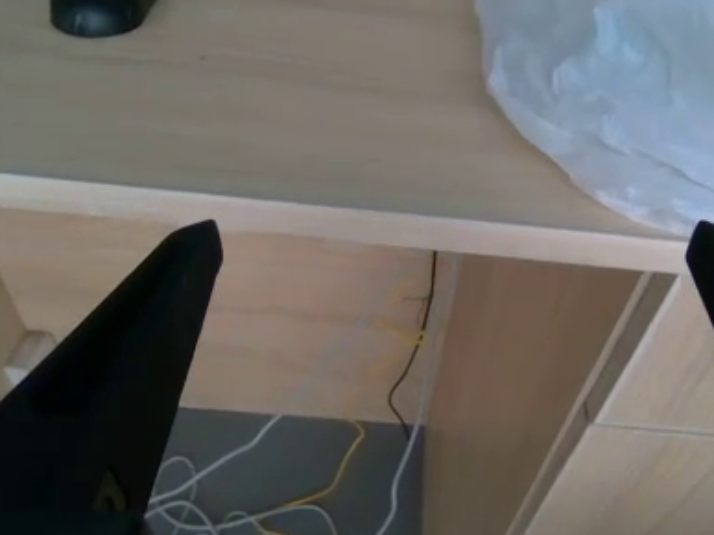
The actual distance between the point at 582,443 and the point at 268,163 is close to 25.8 cm.
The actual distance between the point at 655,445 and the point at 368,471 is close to 79.5 cm.
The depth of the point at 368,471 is 109.0 cm.
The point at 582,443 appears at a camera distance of 37.0 cm.
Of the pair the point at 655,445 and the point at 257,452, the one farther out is the point at 257,452.
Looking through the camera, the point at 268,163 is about 27.2 cm away.
